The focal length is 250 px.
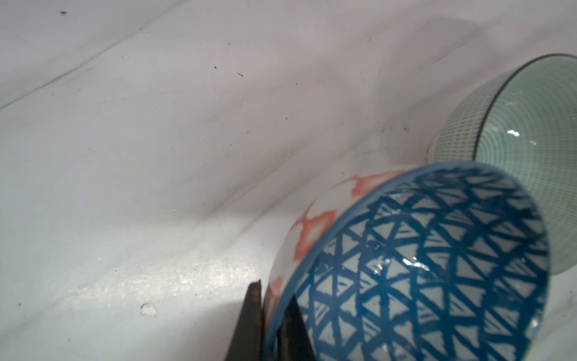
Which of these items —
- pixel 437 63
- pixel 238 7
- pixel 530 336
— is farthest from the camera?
pixel 437 63

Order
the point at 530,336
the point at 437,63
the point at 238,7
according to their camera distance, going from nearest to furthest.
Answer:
the point at 530,336 < the point at 238,7 < the point at 437,63

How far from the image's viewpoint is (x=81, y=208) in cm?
13.0

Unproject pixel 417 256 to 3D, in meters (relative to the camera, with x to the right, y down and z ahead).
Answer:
(0.064, 0.035, 0.132)

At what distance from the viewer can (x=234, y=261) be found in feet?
0.530

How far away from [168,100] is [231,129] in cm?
3.9

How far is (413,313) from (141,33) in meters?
0.200

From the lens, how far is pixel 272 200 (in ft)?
0.534

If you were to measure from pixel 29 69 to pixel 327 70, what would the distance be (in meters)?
0.170

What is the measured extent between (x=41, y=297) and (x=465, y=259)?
0.733ft

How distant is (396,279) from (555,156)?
0.143m

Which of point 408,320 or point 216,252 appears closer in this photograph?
point 408,320

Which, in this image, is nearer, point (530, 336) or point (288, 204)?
point (530, 336)

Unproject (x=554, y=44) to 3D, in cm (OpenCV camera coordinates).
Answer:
(21.8, -10.5, 21.3)

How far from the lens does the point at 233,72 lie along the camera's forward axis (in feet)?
0.467

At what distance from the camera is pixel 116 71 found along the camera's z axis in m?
0.124

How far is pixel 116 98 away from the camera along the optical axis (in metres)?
0.126

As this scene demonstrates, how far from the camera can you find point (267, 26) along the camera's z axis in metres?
0.144

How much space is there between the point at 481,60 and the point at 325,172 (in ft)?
0.488

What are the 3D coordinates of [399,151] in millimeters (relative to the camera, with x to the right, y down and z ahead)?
(80, -21, 185)

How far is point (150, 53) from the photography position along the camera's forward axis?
0.127m

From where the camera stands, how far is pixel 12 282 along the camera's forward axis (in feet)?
0.414

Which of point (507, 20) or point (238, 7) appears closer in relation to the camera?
point (238, 7)
